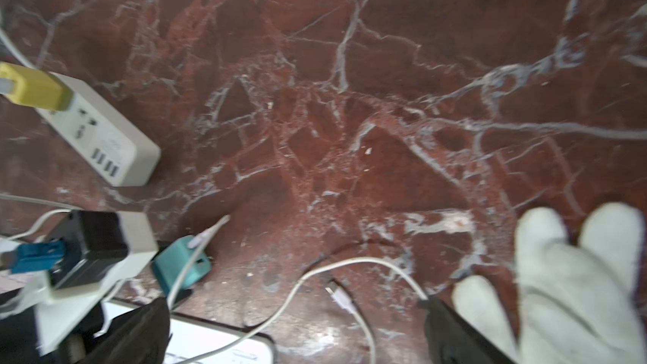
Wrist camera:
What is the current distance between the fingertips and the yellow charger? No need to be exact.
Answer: Approximately 13 inches.
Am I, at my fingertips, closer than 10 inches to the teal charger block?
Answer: Yes.
